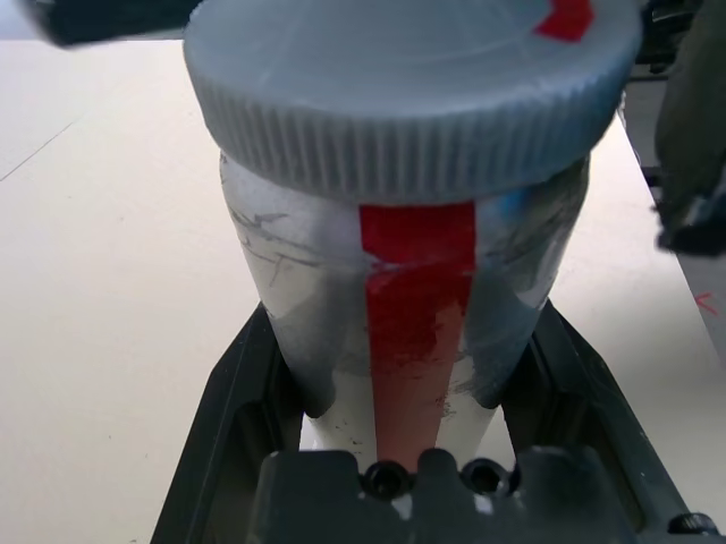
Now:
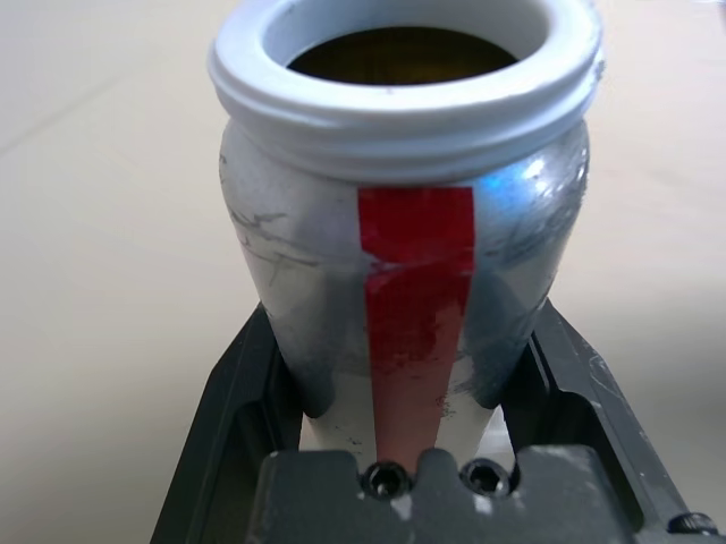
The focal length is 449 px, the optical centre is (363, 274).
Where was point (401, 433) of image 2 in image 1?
on the gripper
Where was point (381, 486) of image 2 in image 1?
on the gripper
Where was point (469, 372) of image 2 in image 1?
on the gripper
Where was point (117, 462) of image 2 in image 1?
out of view
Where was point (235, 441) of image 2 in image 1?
on the gripper
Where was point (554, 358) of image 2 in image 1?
on the gripper
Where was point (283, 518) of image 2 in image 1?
on the gripper
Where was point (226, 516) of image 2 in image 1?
on the gripper
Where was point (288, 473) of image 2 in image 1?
on the gripper
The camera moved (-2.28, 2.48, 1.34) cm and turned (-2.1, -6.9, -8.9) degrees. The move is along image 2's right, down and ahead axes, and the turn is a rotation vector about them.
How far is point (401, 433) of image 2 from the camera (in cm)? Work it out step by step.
In image 1: it moves with the camera, so can't triangulate
Depth by eye ≈ 8.8 cm
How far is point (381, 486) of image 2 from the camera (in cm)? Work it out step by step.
In image 1: it moves with the camera, so can't triangulate
Depth by eye ≈ 6.3 cm
